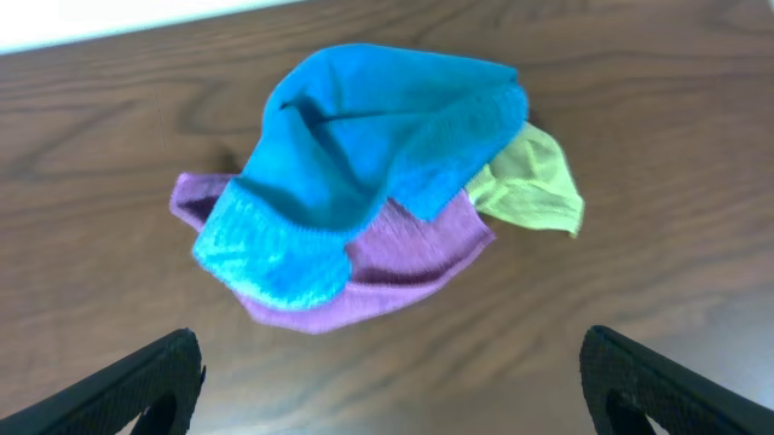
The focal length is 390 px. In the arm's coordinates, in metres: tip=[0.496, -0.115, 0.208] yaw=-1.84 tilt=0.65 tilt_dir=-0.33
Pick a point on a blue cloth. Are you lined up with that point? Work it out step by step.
Blue cloth: at (391, 120)
Spot straight below the gripper: (371, 320)
Error right in the picture ≈ 0.009 m
Error up in the picture ≈ 0.132 m
Picture right, in the arm's axes = (cos(yaw), sin(yaw)) = (cos(-1.84), sin(-1.84)) = (-0.266, -0.964)
Picture up, in the arm's axes = (-sin(yaw), cos(yaw)) = (0.964, -0.266)
Move = error right * picture right + error up * picture up = 0.009 * (-0.266, -0.964) + 0.132 * (0.964, -0.266) = (0.125, -0.044) m
Target = tip + move = (0.496, -0.115) + (0.125, -0.044) = (0.621, -0.159) m
Distance to move = sqrt(0.125^2 + (-0.044)^2) = 0.133 m
Lined up (within 0.02 m)? 0.133 >= 0.02, so no
